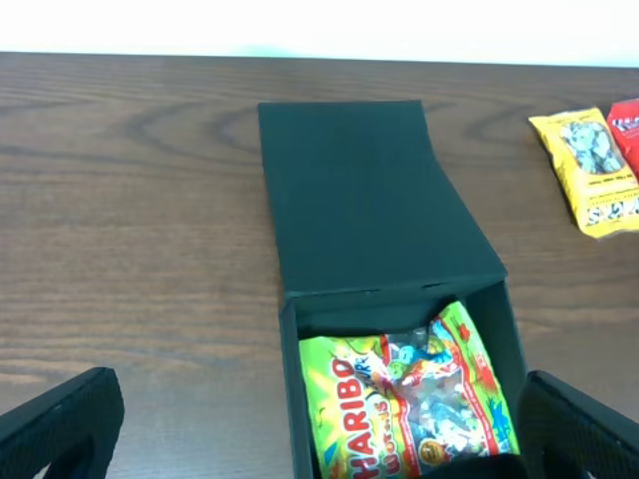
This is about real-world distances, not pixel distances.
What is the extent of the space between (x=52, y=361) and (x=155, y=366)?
0.089 m

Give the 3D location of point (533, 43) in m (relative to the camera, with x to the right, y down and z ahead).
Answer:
(0.284, -0.261, 0.573)

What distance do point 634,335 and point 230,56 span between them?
57.4 centimetres

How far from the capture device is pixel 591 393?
0.450 m

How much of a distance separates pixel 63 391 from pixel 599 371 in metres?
0.527

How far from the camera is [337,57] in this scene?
1.832 ft

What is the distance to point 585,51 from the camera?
0.595 m

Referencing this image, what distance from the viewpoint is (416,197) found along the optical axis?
447 mm

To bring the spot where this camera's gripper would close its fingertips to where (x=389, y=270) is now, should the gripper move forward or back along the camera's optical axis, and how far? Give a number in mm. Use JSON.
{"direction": "forward", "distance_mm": 280}

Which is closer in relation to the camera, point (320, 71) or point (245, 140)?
point (245, 140)

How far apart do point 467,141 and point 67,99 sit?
1.512ft

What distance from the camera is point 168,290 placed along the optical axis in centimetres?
41.4

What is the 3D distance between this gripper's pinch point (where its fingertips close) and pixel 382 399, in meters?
0.317

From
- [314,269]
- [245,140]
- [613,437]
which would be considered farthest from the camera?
[245,140]

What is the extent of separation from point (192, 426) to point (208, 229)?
0.609 ft

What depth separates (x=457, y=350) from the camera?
15.96 inches

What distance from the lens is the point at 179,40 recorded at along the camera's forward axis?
0.510 metres

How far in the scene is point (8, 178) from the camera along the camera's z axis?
42.4 centimetres

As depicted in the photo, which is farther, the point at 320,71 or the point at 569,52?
the point at 569,52

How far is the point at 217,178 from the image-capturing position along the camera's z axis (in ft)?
1.508

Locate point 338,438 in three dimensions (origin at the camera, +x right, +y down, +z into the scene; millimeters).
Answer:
(17, 176, 382)

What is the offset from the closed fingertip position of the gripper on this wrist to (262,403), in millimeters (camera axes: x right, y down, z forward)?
(-50, 117, 300)

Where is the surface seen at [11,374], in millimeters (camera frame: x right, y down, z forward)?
(-268, 117, 369)

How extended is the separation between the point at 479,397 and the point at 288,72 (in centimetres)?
41.2

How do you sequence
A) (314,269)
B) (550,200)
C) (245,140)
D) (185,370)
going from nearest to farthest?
(314,269) < (185,370) < (245,140) < (550,200)

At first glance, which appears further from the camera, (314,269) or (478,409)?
(478,409)

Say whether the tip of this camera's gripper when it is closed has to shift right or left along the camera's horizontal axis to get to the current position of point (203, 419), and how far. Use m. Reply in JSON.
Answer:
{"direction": "left", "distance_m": 0.102}
